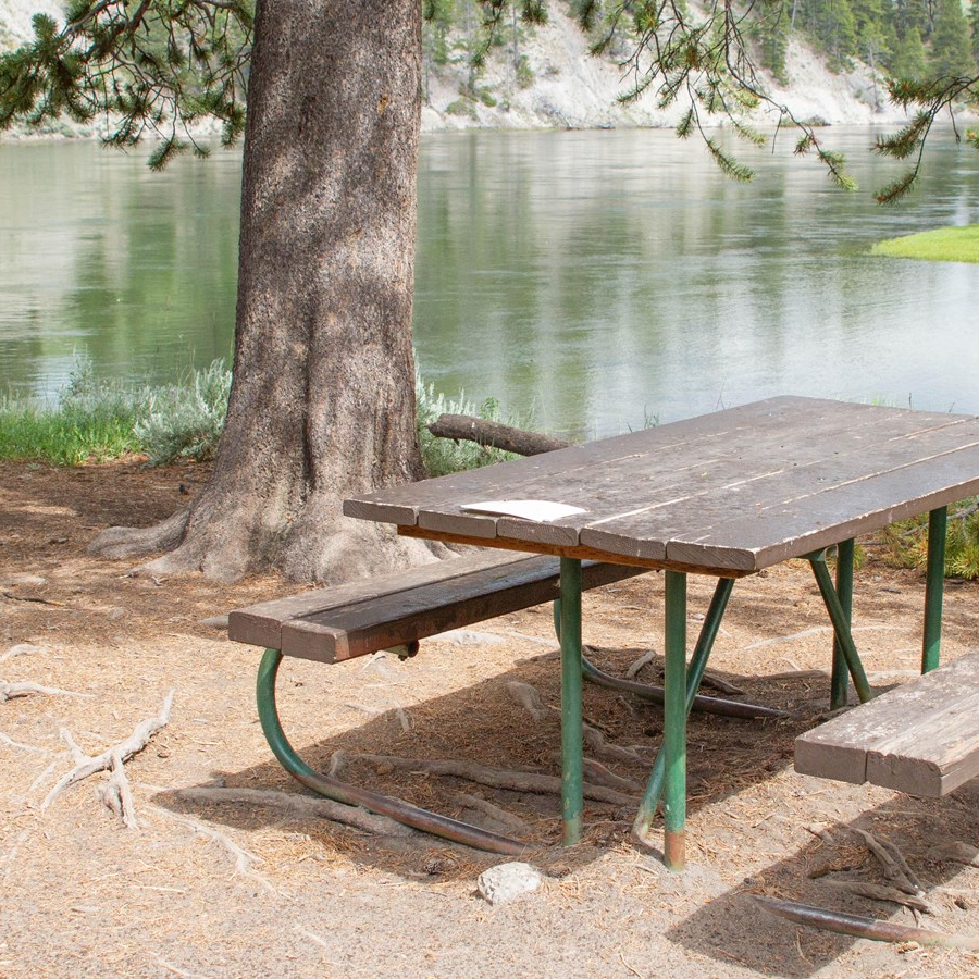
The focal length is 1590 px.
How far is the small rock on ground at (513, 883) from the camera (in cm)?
323.4
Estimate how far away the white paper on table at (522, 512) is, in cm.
315.8
